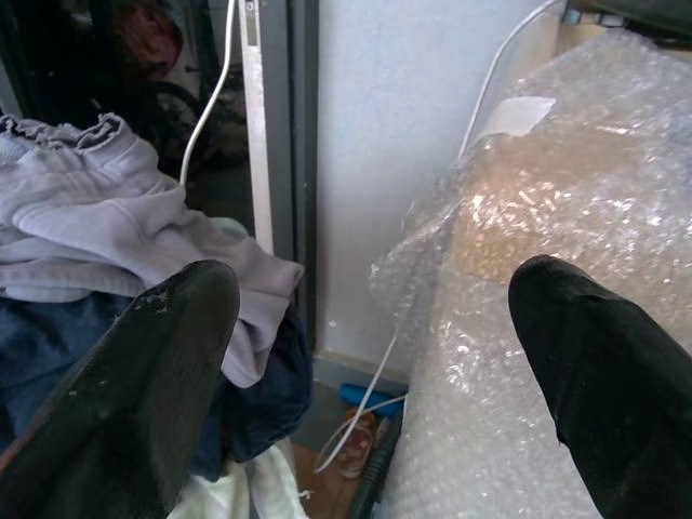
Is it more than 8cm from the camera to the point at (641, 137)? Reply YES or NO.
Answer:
YES
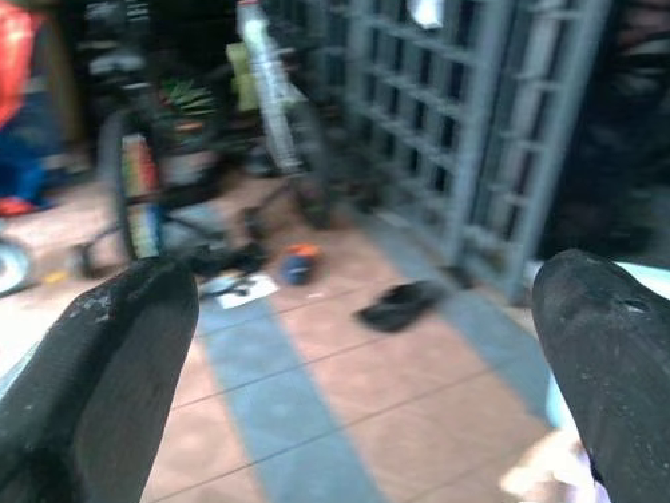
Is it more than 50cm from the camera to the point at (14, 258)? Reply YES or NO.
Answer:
YES
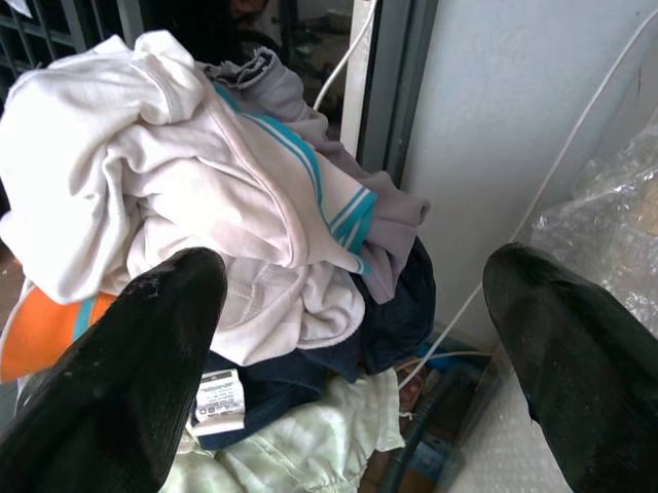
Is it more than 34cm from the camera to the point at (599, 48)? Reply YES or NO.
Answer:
YES
